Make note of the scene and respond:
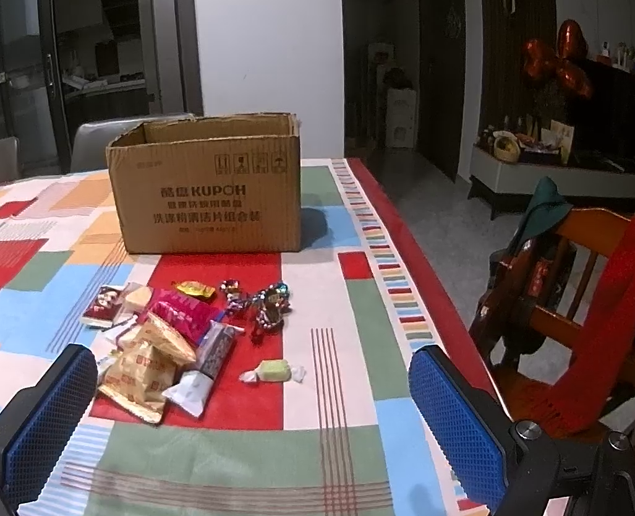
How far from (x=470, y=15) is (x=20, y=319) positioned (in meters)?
2.94

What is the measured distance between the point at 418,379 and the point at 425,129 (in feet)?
11.89

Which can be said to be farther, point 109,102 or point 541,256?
point 109,102

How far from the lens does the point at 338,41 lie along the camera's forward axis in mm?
1377

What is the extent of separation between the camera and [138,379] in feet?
0.86

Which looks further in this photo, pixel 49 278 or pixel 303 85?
pixel 303 85

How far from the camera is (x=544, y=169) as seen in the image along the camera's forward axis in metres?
2.13

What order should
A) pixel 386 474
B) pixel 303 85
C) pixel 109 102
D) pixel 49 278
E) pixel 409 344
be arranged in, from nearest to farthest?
pixel 386 474
pixel 409 344
pixel 49 278
pixel 303 85
pixel 109 102

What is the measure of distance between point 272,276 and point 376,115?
352.5cm

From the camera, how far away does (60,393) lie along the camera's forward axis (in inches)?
2.94

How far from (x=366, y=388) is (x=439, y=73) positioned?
325.4cm

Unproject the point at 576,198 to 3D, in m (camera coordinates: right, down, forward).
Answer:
(1.970, -0.390, 2.357)

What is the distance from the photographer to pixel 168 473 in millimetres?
222

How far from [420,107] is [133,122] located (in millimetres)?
3167

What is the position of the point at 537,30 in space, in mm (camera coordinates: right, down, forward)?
(1617, -1498, 1981)

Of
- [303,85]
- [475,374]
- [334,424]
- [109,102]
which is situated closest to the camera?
[334,424]

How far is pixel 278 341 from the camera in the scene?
34.9cm

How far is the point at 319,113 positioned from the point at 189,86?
0.56m

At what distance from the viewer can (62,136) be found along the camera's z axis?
1500mm

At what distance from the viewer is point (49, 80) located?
1.34 meters

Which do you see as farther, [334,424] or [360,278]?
[360,278]

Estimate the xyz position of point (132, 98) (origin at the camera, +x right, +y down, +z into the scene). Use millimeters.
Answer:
(-1737, -1539, 3115)

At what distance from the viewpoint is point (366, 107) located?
3.67m
